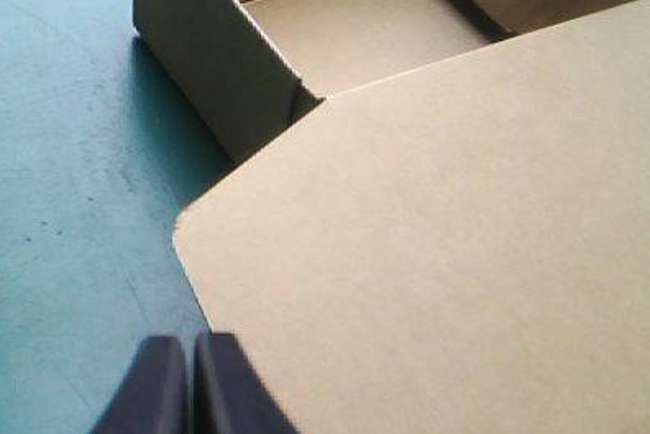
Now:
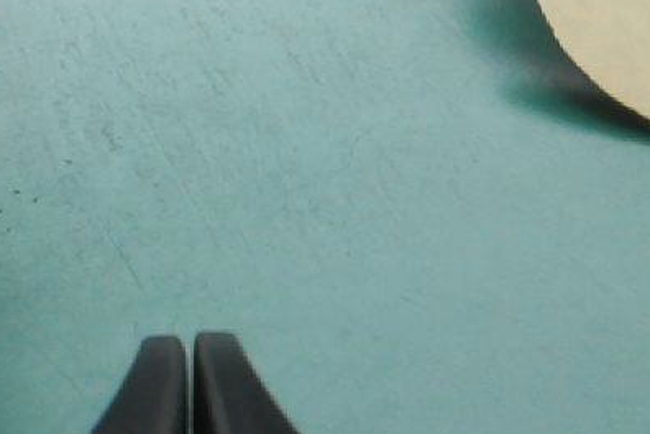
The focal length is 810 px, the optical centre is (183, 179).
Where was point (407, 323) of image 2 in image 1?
hidden
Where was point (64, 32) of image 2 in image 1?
[93, 73]
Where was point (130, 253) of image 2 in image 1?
[139, 287]
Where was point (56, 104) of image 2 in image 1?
[82, 143]
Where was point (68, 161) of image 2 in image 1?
[90, 198]
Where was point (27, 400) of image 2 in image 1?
[44, 411]
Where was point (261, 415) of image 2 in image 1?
on the gripper
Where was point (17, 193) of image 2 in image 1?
[44, 224]
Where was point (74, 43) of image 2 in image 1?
[101, 85]
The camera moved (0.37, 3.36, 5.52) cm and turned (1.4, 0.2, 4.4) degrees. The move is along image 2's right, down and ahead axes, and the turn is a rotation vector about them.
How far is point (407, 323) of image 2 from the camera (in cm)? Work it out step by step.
Match in image 1: hidden, so can't triangulate
Depth ≈ 33.0 cm
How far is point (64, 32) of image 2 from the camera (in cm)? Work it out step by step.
Match in image 1: (93, 73)
Lens distortion: small
Corrected for the turn = (93, 73) rotated by (-1.4, -0.2, -4.4) degrees = (83, 100)
Disparity in y = 100 - 32 = 68 px
Pixels from centre = 100 - 179 = -79 px
Depth = (focal length × move down - pixels from centre × move ahead) / disparity = (810 × 3.36 - (-79) × 5.52) / 68 = (2721.6 - (-436.08)) / 68 = 3157.68 / 68 = 46.4 cm
